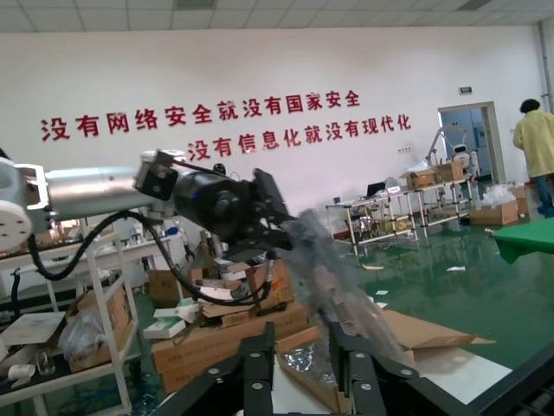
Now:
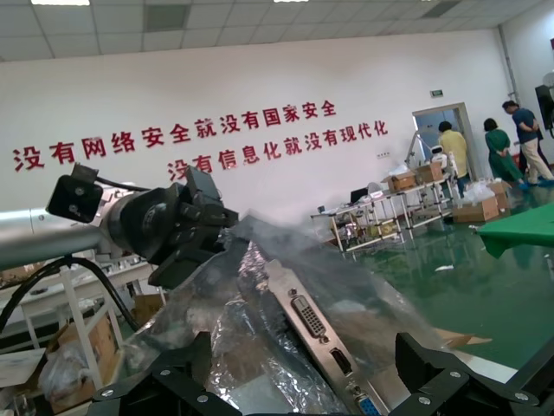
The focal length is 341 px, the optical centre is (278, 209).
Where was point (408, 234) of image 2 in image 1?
[422, 232]
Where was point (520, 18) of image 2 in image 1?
out of view
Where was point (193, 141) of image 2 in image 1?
[214, 123]
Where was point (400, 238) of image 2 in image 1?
[413, 235]
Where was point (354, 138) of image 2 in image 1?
[376, 130]
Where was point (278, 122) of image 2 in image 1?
[300, 109]
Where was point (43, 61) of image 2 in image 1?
[74, 33]
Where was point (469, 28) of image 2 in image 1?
[507, 23]
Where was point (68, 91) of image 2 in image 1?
[97, 65]
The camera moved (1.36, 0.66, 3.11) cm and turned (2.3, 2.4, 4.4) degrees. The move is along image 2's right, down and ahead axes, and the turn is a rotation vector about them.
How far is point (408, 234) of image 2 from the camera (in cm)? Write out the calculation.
Match in image 1: (422, 232)
Lens distortion: small
Without the rotation = (422, 232) rotated by (-2.3, -2.4, -4.4) degrees = (408, 235)
Parallax in y = 235 - 234 = 1 px, too small to triangulate
Depth by eye ≈ 483.3 cm
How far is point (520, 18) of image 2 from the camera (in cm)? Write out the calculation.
Match in image 1: out of view, so can't triangulate
Depth by eye ≈ 608.7 cm
